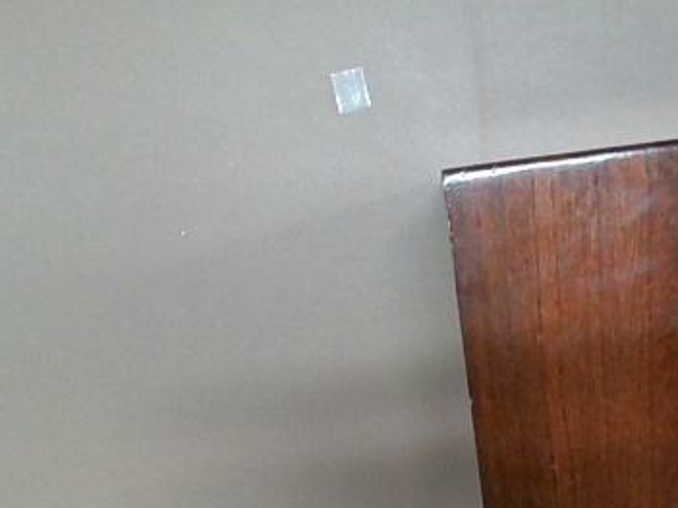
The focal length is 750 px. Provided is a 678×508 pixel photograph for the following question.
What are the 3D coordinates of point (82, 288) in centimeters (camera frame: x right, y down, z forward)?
(-19.6, 2.8, 59.9)

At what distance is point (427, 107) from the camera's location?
0.56 metres

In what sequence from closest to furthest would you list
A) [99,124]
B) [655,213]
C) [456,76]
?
[655,213]
[456,76]
[99,124]

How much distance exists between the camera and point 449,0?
54.8 cm

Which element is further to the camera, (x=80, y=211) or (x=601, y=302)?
(x=80, y=211)

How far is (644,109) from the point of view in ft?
1.75

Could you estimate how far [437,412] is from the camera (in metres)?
0.57

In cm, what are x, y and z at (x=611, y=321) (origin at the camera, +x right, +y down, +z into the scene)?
(13.0, 3.2, 34.5)

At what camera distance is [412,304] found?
1.856ft

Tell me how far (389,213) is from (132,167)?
0.644ft

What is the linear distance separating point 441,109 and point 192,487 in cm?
35.2

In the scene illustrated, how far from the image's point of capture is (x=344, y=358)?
1.887 feet

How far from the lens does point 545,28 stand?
54.0 cm

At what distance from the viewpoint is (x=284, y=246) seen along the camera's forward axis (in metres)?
0.58

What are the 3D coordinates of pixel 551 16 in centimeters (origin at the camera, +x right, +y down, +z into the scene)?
(15.4, -17.1, 53.9)

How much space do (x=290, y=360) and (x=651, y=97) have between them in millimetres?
333

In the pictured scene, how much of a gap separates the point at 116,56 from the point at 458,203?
340mm

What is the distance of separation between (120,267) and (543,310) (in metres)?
0.36

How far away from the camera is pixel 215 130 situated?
57.7 centimetres

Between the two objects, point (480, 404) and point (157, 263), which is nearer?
point (480, 404)

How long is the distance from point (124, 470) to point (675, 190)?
46.8 cm

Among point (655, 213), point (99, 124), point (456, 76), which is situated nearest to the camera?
point (655, 213)
